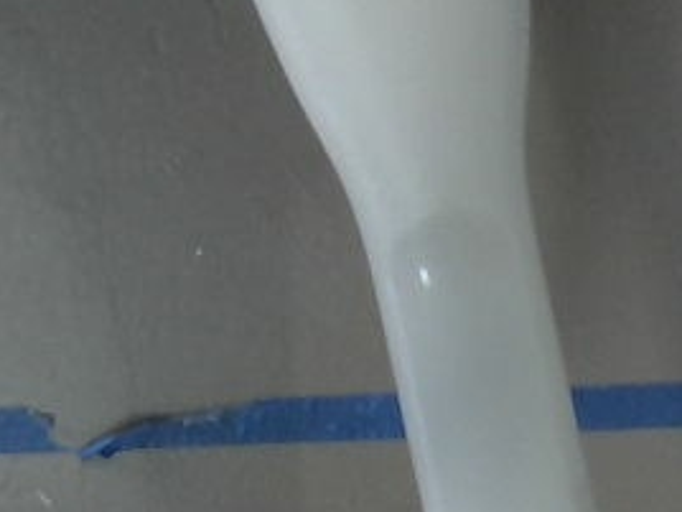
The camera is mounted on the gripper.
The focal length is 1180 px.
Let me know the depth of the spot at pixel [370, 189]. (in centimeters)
The depth is 16.2 cm.

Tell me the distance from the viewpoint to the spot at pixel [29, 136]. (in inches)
I'd estimate 8.4 in.

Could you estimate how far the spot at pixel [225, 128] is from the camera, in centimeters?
The depth is 21.2 cm.

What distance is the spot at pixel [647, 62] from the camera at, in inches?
Depth: 8.0 in.

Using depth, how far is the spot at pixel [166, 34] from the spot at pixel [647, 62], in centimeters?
8.3 cm

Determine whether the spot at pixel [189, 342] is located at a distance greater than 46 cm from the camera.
Nope.

